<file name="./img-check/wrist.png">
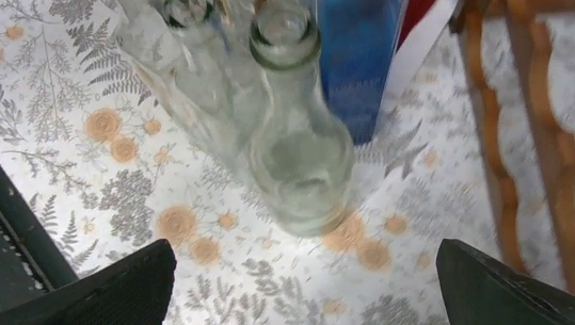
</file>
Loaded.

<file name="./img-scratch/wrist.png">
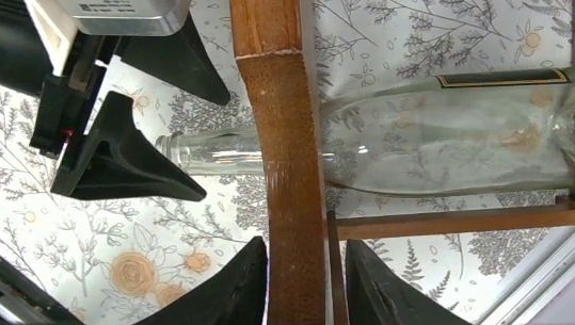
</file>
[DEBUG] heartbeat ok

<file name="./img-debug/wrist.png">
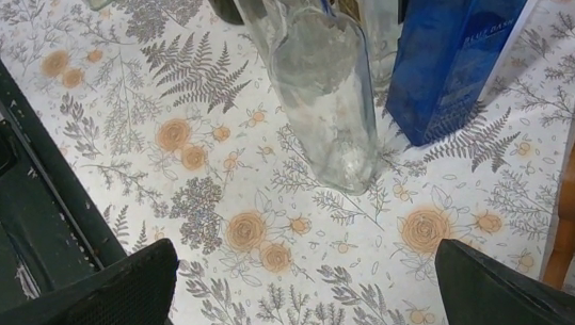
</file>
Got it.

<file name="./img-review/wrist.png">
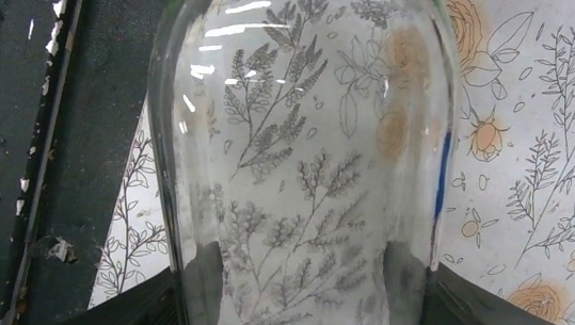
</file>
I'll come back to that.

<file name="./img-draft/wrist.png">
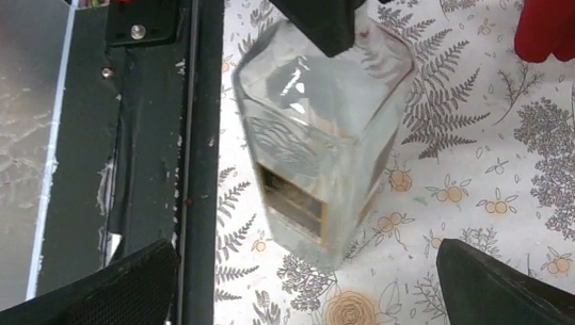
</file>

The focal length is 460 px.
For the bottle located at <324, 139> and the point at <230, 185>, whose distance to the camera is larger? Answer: the point at <230, 185>
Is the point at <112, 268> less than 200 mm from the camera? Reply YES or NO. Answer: YES
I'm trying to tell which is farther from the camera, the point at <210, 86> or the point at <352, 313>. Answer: the point at <210, 86>
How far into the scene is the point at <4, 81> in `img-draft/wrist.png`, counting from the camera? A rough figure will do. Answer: 476 mm
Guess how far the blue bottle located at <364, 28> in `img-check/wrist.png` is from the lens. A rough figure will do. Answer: 302 mm
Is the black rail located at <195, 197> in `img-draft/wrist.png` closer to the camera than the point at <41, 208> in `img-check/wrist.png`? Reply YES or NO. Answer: YES
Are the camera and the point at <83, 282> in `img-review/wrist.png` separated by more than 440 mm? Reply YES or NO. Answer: NO
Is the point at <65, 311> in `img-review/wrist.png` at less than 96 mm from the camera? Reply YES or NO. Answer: NO
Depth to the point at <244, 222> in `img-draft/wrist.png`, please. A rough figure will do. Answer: 384 mm
